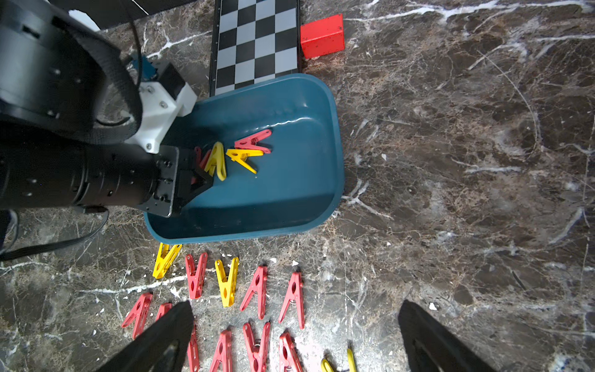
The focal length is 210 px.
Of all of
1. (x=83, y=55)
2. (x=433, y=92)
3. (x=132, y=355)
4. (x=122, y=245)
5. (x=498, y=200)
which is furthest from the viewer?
(x=122, y=245)

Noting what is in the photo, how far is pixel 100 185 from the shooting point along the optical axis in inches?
6.45

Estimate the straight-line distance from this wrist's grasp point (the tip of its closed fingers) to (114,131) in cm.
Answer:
16.2

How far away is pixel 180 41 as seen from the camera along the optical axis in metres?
0.406

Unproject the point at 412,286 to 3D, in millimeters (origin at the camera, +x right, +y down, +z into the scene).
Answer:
(126, 94, 221)

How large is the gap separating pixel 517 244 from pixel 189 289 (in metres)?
0.375

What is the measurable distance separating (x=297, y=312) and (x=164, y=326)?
0.189 meters

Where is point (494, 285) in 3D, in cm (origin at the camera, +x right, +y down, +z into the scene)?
(19.5, 8.5, 20.3)

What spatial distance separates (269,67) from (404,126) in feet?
0.644

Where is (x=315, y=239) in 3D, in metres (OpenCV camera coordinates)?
(0.027, 0.056, 0.259)

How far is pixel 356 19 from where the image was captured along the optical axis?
12.03 inches

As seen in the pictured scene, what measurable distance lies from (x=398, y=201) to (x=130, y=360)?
0.250m

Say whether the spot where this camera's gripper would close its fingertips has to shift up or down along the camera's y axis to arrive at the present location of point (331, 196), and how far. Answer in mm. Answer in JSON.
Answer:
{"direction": "up", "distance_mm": 44}

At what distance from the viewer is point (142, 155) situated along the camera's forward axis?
0.660 ft

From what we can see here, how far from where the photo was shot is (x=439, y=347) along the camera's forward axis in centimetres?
7.0

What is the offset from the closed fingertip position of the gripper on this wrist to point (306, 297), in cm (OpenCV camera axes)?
(1.4, 6.8, 15.4)

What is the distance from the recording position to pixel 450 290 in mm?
212

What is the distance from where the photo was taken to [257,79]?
0.297 metres

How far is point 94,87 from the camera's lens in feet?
0.432

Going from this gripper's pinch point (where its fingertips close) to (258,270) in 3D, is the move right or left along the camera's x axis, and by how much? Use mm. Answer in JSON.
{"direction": "left", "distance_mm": 44}

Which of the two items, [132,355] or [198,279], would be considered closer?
[132,355]

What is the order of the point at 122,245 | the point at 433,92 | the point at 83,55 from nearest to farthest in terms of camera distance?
the point at 83,55
the point at 433,92
the point at 122,245

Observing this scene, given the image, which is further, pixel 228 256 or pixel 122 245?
pixel 122 245

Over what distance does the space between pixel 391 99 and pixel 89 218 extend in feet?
1.748

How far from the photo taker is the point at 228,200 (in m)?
0.301

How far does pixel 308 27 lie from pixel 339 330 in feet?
1.190

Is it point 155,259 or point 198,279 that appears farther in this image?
point 155,259
